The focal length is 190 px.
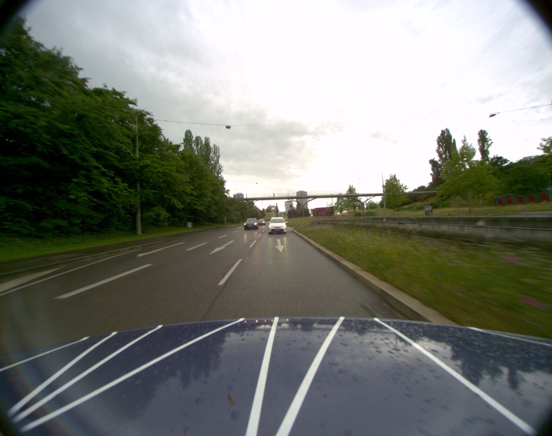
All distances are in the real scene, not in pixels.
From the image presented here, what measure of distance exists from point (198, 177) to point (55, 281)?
24357mm

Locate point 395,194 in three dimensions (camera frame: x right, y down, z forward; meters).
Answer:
(31.29, -6.74, 51.17)

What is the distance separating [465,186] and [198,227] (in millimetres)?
42979

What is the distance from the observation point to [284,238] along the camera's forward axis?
1385 centimetres

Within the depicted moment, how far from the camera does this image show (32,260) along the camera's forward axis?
823 centimetres

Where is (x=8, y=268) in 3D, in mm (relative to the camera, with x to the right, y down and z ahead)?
(-9544, 1704, 6899)

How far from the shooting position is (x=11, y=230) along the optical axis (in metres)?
11.1

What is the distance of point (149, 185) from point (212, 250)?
15883mm

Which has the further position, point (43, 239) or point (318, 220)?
point (318, 220)

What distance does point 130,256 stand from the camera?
9.37 metres

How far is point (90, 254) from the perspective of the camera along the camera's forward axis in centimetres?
945

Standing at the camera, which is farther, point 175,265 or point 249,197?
point 249,197

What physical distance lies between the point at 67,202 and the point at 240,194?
52.1 meters

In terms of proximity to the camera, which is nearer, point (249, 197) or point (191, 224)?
point (191, 224)

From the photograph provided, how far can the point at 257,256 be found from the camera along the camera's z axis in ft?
28.3

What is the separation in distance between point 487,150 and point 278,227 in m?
72.6

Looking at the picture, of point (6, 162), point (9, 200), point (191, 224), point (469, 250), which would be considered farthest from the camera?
point (191, 224)

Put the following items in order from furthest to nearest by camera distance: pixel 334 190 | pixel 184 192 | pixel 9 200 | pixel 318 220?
1. pixel 334 190
2. pixel 184 192
3. pixel 318 220
4. pixel 9 200

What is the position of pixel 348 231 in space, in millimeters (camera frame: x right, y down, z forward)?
(4066, 626, 11091)

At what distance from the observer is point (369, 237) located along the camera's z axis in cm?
833

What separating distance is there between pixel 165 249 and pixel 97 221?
24.6 feet

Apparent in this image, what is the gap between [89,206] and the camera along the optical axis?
13.8 metres

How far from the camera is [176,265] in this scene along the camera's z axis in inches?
293
